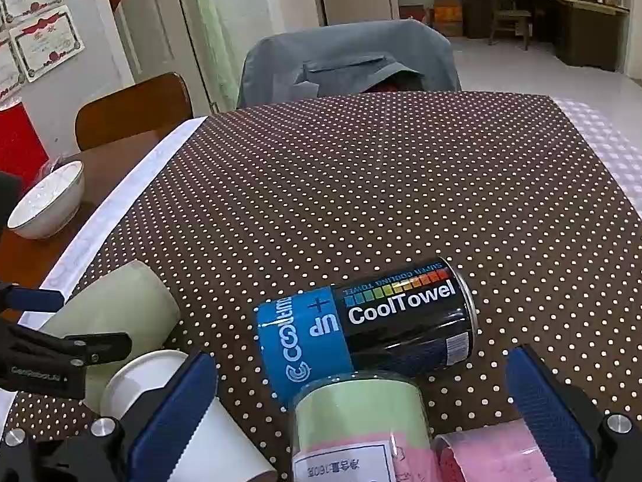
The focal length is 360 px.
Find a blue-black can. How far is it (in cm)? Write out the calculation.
Pixel: (409, 321)
Opposite edges: (263, 358), (473, 304)
Size in the image = √((473 − 263)² + (358 − 304)²) = 217 px
Physical size ≈ 10.9 cm
Depth = focal length × physical size ÷ size in the image = 360 × 10.9 ÷ 217 = 18.1 cm
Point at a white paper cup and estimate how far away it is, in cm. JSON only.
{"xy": [220, 477], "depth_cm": 13.1}
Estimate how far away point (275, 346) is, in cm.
17.0
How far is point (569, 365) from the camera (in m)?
0.198
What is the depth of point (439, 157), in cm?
39.3
